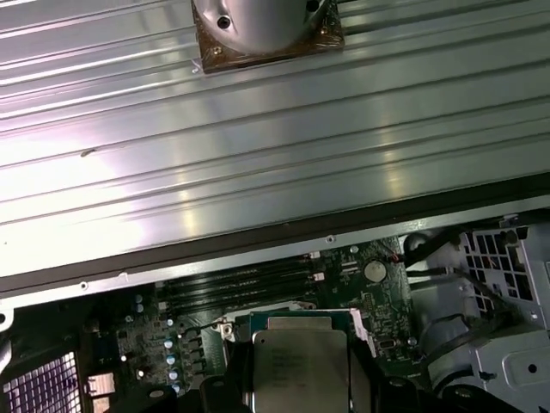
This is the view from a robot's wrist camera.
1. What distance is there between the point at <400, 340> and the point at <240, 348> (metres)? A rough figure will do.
0.23 m
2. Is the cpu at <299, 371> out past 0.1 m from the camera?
Yes
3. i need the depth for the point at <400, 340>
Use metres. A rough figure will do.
0.32 m
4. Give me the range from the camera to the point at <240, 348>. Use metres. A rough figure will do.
0.15 m
